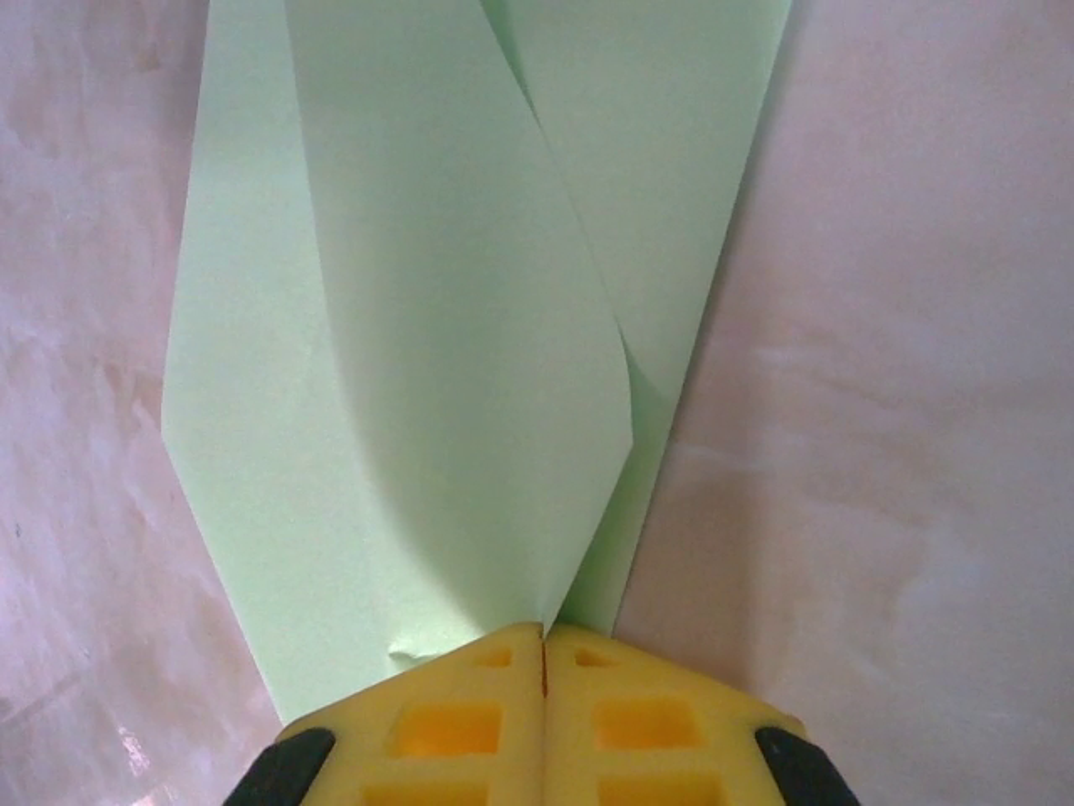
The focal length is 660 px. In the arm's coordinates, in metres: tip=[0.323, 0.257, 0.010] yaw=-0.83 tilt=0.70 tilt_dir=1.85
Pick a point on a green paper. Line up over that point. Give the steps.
Green paper: pixel (420, 336)
Where the gripper would land: (549, 654)
Gap right in the image ≈ -0.020 m
Gap up in the image ≈ 0.044 m
Image right, in the arm's axes = (cos(yaw), sin(yaw)) = (cos(-0.83), sin(-0.83)) = (0.675, -0.738)
Image up, in the arm's axes = (-sin(yaw), cos(yaw)) = (0.738, 0.675)
Move = gap right · image right + gap up · image up = -0.020 · (0.675, -0.738) + 0.044 · (0.738, 0.675) = (0.019, 0.044) m
Target = tip + move = (0.323, 0.257) + (0.019, 0.044) = (0.342, 0.301) m
Length of the move = √(0.019² + 0.044²) = 0.048 m
Lined up before moving (within 0.02 m)? 0.048 ≥ 0.02, so no
